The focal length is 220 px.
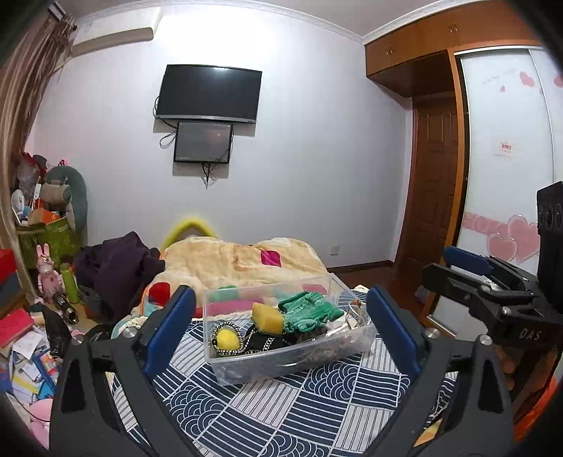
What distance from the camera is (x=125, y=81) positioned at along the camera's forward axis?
1.016 meters

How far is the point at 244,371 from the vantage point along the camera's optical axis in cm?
23.6

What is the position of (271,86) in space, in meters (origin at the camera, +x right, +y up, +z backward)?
(-0.084, 1.117, -1.444)

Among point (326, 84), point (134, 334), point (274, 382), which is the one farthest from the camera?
point (326, 84)

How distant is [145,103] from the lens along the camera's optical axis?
114.6 centimetres

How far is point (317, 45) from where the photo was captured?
1447mm

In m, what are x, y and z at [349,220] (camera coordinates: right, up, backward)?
(0.651, 0.073, -2.020)

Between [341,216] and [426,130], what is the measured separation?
55.35 inches

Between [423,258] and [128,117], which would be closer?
[128,117]

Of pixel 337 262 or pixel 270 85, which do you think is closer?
pixel 270 85

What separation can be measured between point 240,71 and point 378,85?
58.06 inches

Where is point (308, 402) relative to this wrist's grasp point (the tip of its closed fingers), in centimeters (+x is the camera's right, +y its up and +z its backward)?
(3.6, -20.3, -9.1)

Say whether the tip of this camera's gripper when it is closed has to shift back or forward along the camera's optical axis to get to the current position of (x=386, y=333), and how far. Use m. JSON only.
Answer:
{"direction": "back", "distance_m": 0.039}

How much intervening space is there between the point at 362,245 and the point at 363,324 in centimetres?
200.6

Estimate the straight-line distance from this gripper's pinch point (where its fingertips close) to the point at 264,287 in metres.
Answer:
0.272

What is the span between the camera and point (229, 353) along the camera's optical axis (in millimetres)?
258

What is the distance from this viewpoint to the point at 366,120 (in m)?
1.816

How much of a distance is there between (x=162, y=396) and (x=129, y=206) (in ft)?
4.952

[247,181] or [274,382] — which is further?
[247,181]

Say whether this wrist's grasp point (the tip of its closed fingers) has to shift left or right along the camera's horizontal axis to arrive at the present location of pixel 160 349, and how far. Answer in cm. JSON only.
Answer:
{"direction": "left", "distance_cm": 5.4}

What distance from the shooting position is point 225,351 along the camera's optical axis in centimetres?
26.2

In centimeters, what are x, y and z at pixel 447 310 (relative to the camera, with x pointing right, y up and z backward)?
(113.4, -56.9, -107.2)

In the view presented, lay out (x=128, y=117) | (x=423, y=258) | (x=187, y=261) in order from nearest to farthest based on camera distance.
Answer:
(x=187, y=261) → (x=128, y=117) → (x=423, y=258)

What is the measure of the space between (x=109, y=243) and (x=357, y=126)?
207.4 centimetres

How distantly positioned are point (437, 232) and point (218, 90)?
7.510 feet

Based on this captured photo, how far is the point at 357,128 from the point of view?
1803mm

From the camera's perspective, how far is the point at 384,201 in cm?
214.0
